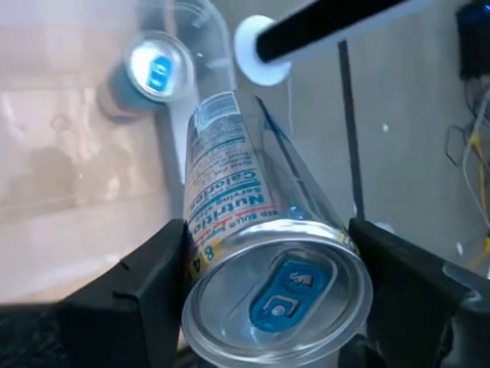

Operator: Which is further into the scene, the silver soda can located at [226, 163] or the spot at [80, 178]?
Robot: the spot at [80, 178]
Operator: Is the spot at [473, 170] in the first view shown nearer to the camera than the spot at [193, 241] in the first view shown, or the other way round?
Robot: the spot at [193, 241] in the first view shown
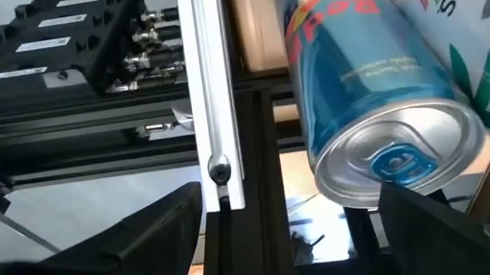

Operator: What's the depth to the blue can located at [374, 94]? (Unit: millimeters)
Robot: ~94 mm
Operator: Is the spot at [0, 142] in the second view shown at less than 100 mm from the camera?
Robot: no
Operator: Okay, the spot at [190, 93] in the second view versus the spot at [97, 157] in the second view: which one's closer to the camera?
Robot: the spot at [190, 93] in the second view
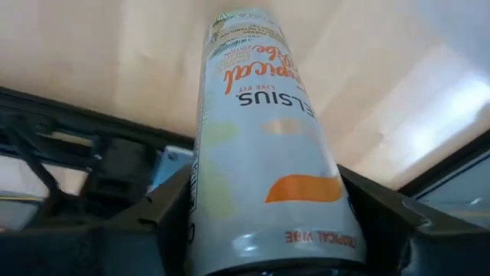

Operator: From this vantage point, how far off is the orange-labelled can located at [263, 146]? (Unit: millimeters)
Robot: ~79 mm
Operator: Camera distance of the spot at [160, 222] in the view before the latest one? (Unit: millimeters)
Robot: ~74 mm
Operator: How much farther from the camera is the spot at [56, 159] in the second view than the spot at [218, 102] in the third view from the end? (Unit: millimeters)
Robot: 95 mm
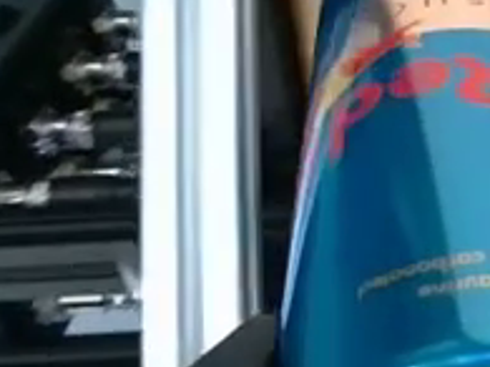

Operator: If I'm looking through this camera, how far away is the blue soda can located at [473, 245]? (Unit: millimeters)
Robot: ~87 mm
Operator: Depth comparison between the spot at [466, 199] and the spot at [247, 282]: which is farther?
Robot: the spot at [247, 282]
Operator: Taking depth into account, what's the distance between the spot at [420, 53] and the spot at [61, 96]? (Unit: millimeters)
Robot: ~229 mm
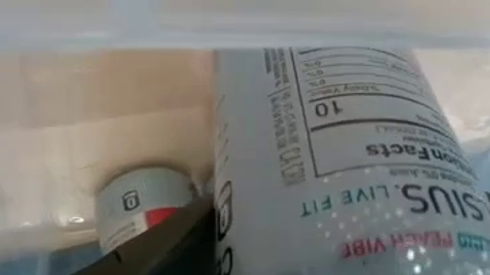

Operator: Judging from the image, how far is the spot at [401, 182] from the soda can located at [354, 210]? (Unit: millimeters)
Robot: ~11 mm
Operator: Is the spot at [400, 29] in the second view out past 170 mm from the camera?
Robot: no
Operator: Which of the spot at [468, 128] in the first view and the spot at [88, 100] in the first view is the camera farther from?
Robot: the spot at [468, 128] in the first view
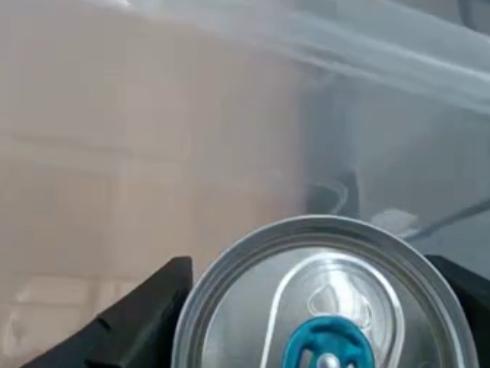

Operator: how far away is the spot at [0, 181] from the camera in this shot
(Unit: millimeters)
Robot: ~209 mm
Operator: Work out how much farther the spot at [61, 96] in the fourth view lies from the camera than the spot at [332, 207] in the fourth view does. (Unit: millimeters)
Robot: ~222 mm
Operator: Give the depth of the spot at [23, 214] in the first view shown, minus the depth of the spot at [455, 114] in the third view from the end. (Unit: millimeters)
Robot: 219 mm
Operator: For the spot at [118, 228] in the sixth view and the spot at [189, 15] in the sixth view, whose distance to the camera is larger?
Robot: the spot at [189, 15] in the sixth view
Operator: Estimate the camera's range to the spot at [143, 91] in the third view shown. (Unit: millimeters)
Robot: ~226 mm
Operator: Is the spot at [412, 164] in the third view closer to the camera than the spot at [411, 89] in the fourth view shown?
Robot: no
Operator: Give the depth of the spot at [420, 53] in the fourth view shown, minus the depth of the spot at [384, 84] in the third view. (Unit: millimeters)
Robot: -119 mm
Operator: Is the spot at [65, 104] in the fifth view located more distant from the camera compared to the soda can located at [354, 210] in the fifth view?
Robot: yes
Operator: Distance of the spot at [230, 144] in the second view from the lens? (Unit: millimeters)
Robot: ~151 mm
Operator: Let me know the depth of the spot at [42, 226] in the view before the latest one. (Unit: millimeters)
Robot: ~239 mm
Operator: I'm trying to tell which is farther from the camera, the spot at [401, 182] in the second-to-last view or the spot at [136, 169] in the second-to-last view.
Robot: the spot at [136, 169] in the second-to-last view
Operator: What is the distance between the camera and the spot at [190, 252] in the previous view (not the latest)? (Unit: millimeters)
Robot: ~83 mm
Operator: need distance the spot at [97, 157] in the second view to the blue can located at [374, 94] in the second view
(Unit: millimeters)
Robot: ~235 mm
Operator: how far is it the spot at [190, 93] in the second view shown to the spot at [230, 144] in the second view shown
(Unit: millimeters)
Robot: ~31 mm
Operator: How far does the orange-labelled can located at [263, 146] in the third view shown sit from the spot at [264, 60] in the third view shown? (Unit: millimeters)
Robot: ~48 mm
